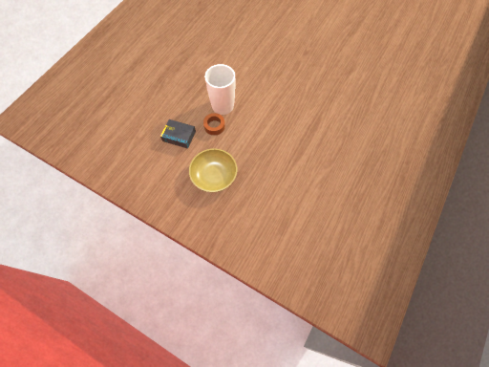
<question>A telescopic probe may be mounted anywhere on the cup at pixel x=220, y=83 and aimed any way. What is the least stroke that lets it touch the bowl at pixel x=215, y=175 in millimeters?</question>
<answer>Around 107 millimeters</answer>
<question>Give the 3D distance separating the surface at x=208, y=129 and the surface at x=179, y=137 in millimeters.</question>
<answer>Around 70 millimeters</answer>
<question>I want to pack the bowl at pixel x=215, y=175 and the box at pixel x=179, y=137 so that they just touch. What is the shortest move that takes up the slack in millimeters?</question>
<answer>Around 40 millimeters</answer>
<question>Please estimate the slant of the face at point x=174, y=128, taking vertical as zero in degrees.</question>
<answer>Around 90 degrees</answer>
